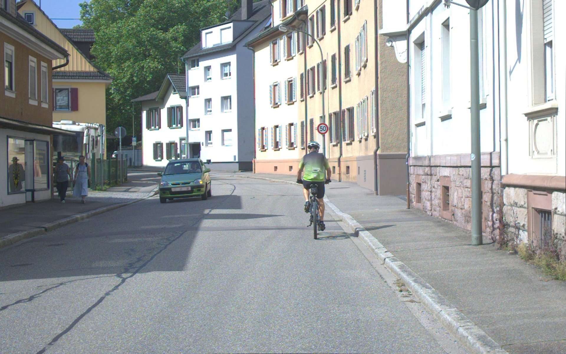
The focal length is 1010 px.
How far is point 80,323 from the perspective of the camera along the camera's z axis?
9256mm

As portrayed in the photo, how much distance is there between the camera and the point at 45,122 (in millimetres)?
33873

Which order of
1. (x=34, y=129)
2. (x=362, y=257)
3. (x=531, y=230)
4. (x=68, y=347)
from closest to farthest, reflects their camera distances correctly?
(x=68, y=347)
(x=531, y=230)
(x=362, y=257)
(x=34, y=129)

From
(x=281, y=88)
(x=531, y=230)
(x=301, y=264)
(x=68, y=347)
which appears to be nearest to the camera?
(x=68, y=347)

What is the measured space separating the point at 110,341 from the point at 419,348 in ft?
8.28

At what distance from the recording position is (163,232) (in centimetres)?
1990

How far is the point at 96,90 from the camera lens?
58.7m

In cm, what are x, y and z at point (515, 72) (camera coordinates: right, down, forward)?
(323, -138, 1393)

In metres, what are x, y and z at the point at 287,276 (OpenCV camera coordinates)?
(0.08, 1.29, 12.72)

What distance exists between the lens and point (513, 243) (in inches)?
545

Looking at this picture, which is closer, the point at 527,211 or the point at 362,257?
the point at 527,211

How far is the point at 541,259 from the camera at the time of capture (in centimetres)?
1221

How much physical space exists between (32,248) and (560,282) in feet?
35.6

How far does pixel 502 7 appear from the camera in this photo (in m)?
14.7

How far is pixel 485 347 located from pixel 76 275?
7.06 metres

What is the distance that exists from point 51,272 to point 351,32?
118ft

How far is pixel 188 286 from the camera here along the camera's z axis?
462 inches

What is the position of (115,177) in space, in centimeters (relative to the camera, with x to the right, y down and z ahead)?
(-779, 17, 4754)

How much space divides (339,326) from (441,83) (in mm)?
12833

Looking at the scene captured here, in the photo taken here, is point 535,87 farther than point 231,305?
Yes

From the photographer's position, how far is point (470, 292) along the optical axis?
10259 millimetres

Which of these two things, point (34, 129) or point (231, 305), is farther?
point (34, 129)

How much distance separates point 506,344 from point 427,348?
2.31 feet
